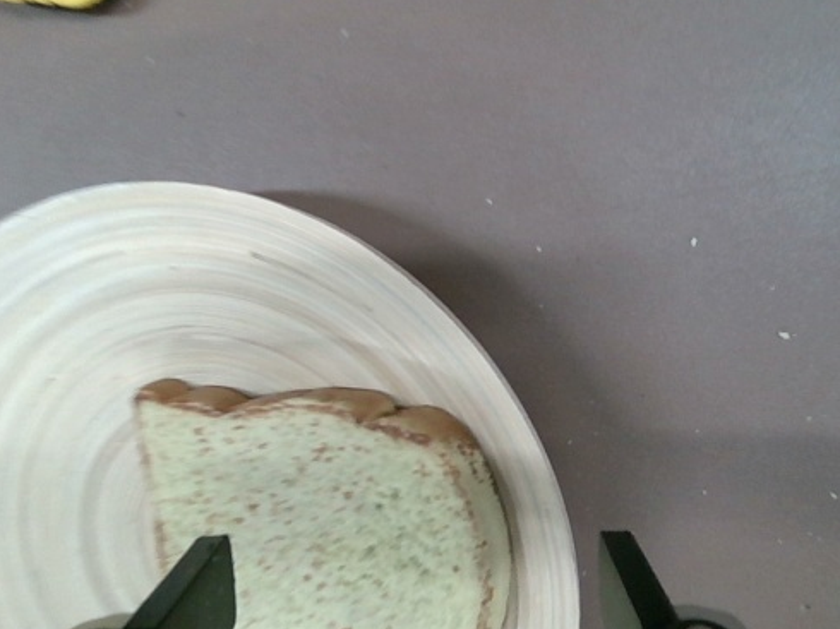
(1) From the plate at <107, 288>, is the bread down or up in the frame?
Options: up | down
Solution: down
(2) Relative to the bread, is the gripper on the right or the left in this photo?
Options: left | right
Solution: right
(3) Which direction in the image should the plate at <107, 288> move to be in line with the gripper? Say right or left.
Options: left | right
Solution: right
